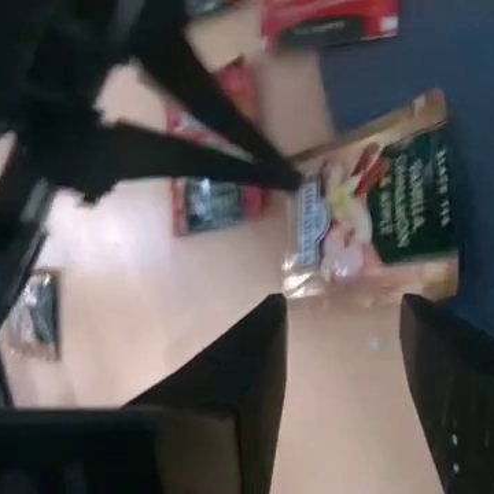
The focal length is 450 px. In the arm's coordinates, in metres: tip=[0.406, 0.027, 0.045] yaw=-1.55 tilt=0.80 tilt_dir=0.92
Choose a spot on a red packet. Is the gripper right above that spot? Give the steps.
Red packet: at (301, 22)
Spot straight below the gripper: (432, 314)
Gap right in the picture ~ -0.049 m
Gap up in the picture ~ 0.118 m
Picture right, in the arm's axes = (cos(yaw), sin(yaw)) = (cos(-1.55), sin(-1.55)) = (0.021, -1.000)
Picture up, in the arm's axes = (-sin(yaw), cos(yaw)) = (1.000, 0.021)
Move = gap right * picture right + gap up * picture up = -0.049 * (0.021, -1.000) + 0.118 * (1.000, 0.021) = (0.117, 0.051) m
Goal = tip + move = (0.406, 0.027) + (0.117, 0.051) = (0.523, 0.078) m
Length of the move = sqrt(0.117**2 + 0.051**2) = 0.128 m
Lined up (within 0.02 m)? 0.128 >= 0.02, so no
